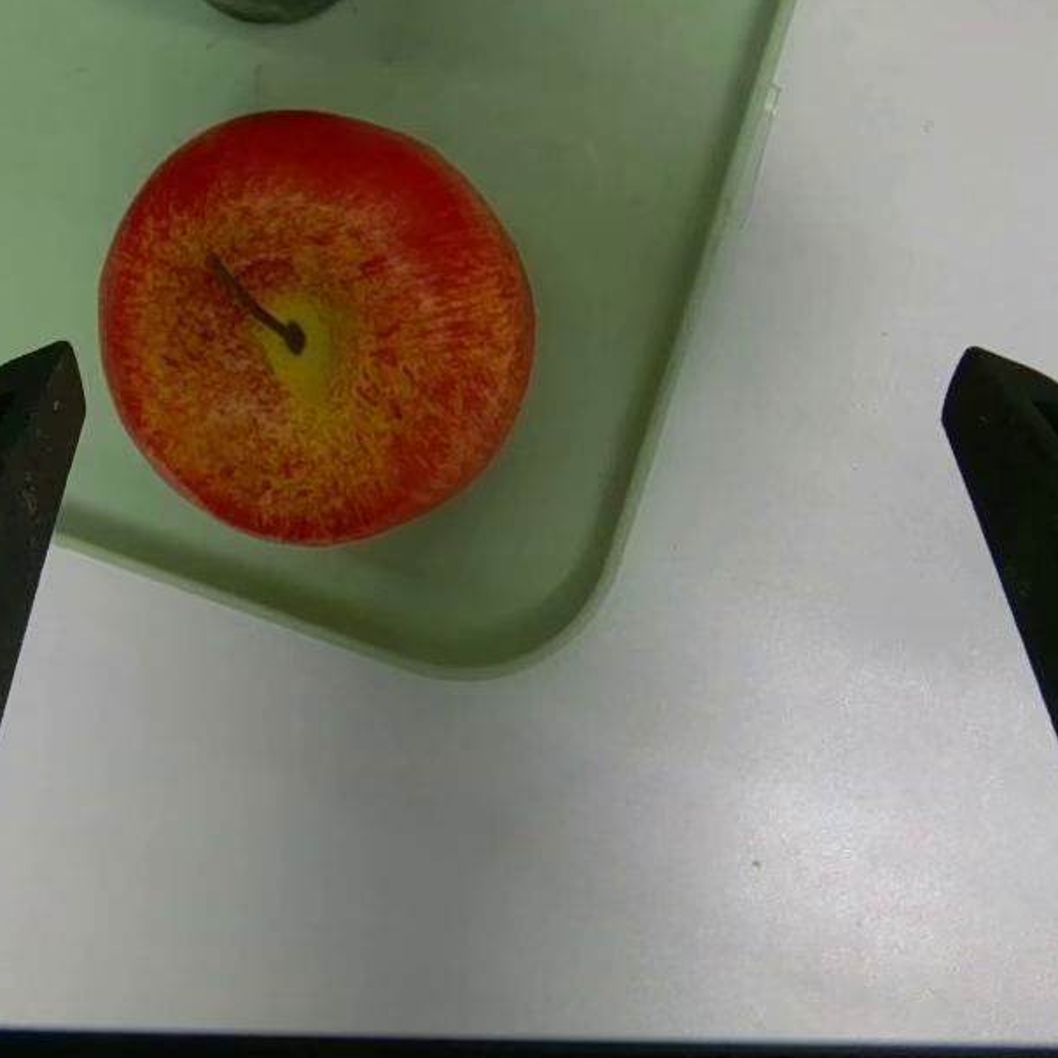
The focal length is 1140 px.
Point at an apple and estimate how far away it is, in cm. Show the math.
Position in the image: (312, 285)
Edge pixels: (100, 328), (534, 328)
Apparent size = 534 − 100 = 434 px
Actual size ≈ 7.4 cm
Depth = focal length × actual size ÷ apparent size = 1140 × 7.4 ÷ 434 = 19.4 cm
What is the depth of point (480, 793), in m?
0.253
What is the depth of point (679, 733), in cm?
24.4
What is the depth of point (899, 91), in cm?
23.3
